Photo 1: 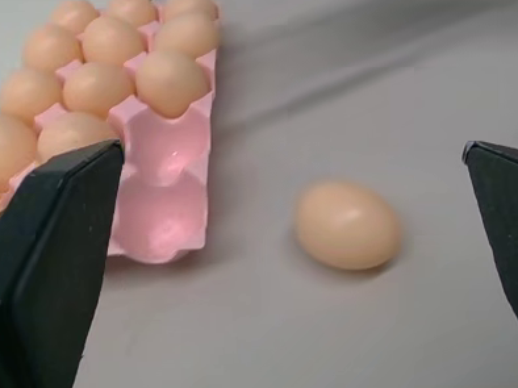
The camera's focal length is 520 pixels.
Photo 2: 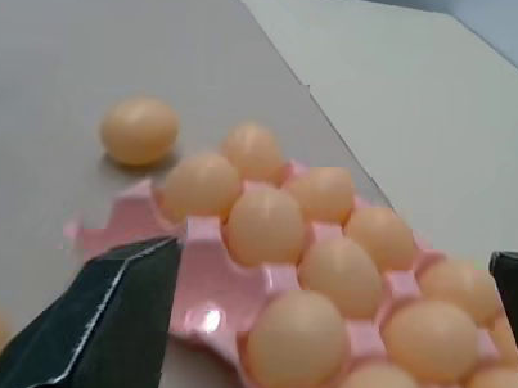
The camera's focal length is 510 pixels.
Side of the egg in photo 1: right.
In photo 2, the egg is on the left.
